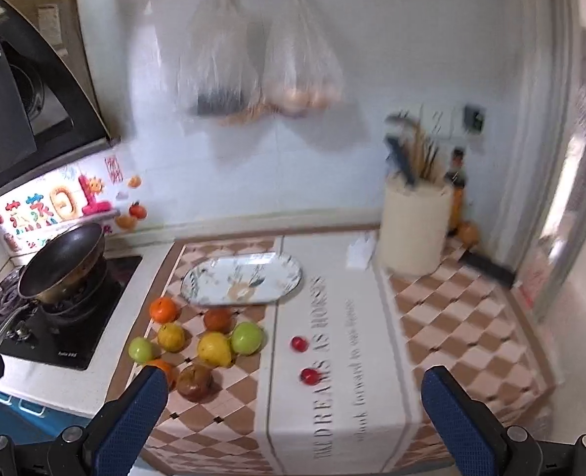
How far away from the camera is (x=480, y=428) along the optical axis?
0.062m

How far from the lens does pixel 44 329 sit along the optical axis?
24.45 inches

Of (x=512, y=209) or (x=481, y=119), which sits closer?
(x=481, y=119)

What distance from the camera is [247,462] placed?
48.3 cm

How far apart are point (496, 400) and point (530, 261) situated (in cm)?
45.8

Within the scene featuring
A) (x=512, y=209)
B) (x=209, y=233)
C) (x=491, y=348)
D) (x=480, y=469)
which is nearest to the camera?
(x=480, y=469)

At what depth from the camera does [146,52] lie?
1.898 ft

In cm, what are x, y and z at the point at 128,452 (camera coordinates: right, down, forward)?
(-5.2, 6.4, 6.6)

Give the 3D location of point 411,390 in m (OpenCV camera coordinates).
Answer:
(0.203, 0.252, 0.440)

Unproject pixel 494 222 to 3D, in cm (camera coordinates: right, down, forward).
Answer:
(58.5, -6.4, 75.1)

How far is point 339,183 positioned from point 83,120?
0.678m

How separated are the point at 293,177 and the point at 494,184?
0.594 meters

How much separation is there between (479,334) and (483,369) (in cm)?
8.3

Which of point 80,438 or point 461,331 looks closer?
point 80,438

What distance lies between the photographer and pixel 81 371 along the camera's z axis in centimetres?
51.6

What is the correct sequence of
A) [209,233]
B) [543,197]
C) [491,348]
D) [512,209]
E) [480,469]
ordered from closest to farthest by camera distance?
[480,469] < [491,348] < [543,197] < [512,209] < [209,233]

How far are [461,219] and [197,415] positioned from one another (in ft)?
2.799

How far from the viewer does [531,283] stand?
653mm

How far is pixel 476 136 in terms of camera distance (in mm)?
683

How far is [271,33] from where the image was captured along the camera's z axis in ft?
1.768

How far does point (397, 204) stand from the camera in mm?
598

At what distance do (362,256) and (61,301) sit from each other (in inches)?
30.10

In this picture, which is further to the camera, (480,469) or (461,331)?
(461,331)
